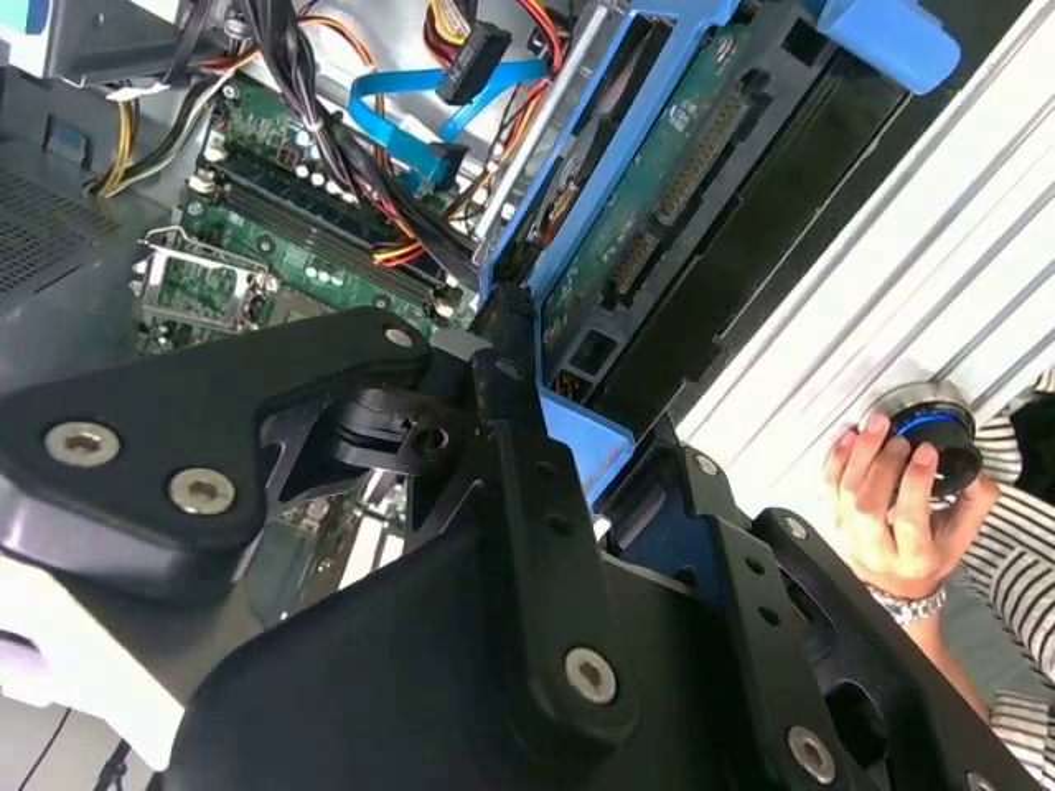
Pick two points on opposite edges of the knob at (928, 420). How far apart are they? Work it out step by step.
True size: about 7.3 cm
Edges: (905, 387), (972, 481)
Size in pixels = sqrt((972 - 905)^2 + (481 - 387)^2) = 115 px
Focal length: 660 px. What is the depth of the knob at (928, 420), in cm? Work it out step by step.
Distance from the camera = focal length * true size / size in pixels = 660 * 7.3 / 115 = 41.9 cm
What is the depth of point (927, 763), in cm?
7.8
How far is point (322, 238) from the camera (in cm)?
37.7
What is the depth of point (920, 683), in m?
0.088
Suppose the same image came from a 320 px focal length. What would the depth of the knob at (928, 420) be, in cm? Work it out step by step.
Distance from the camera = focal length * true size / size in pixels = 320 * 7.3 / 115 = 20.3 cm
